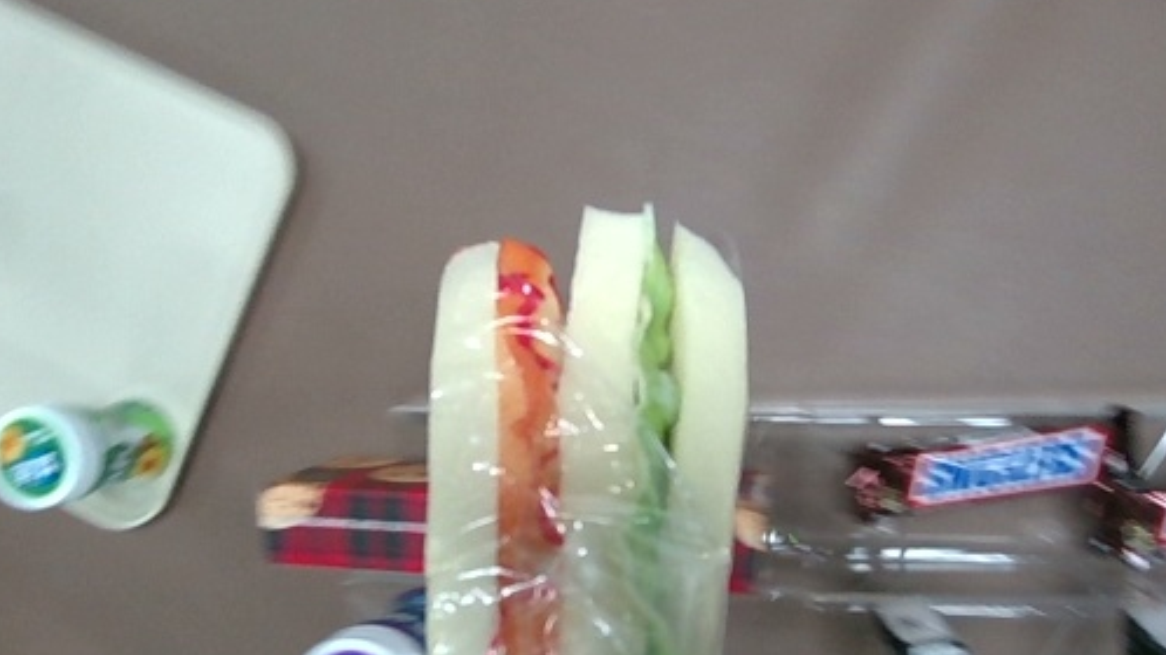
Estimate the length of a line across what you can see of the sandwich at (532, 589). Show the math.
Physical size: about 4.4 cm
Edges: (424, 586), (726, 595)
Apparent size = sqrt((726 - 424)^2 + (595 - 586)^2) = 302 px
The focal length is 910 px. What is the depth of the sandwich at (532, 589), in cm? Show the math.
Distance from the camera = focal length * physical size / apparent size = 910 * 4.4 / 302 = 13.3 cm
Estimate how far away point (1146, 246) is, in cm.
47.2
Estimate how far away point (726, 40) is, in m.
0.492
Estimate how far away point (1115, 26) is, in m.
0.466
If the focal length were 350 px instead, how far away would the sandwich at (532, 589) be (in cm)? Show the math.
Distance from the camera = focal length * physical size / apparent size = 350 * 4.4 / 302 = 5.1 cm
